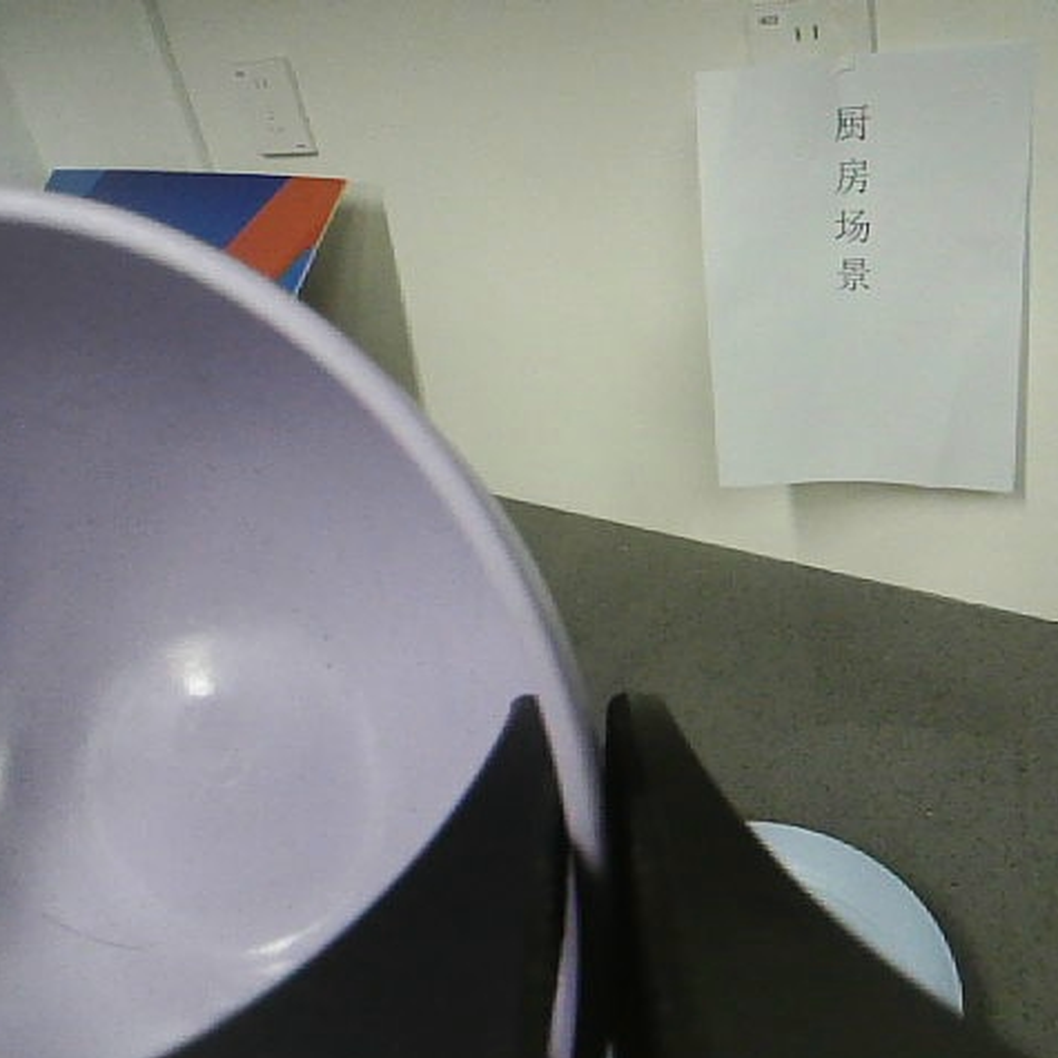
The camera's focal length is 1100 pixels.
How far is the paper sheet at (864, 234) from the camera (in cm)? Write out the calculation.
Real size ~ 29.9 cm
Edges: (864, 56), (864, 479)
Apparent size = 479 - 56 = 423 px
Depth = focal length * real size / apparent size = 1100 * 29.9 / 423 = 77.8 cm
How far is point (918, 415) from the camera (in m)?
0.799
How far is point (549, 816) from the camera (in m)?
0.089
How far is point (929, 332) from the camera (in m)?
0.766
